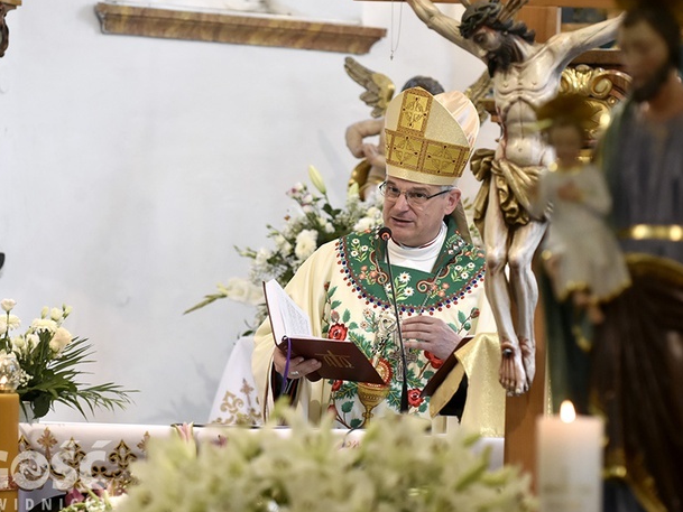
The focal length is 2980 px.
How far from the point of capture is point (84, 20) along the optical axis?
15.3 m

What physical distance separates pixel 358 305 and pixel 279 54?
6133 mm

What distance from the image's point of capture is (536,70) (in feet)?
17.6

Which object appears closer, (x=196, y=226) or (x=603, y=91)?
(x=603, y=91)

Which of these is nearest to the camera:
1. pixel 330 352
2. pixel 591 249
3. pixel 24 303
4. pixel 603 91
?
pixel 591 249

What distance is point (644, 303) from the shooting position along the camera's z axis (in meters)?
3.37

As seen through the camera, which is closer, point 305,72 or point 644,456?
point 644,456

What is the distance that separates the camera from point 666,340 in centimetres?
335

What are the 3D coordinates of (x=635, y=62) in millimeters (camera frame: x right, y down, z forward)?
(339, -224, 3433)

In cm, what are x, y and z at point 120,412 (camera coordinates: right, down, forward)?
(-113, 81, 1528)

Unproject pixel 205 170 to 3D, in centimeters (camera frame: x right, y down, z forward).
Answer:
(-72, -45, 1579)

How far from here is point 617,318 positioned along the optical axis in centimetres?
336

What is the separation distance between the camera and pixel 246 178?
1593cm

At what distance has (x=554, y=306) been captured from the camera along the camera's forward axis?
11.4 feet

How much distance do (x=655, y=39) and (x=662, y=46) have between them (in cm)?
1

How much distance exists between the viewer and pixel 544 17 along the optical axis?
6109mm

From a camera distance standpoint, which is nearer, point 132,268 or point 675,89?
point 675,89

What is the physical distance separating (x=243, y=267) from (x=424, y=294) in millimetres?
5830

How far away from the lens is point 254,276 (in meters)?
13.1

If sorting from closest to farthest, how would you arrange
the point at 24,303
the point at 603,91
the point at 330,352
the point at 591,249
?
the point at 591,249 → the point at 603,91 → the point at 330,352 → the point at 24,303

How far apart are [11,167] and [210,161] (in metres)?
1.48

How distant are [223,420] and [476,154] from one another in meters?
6.62

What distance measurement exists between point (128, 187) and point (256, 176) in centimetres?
80
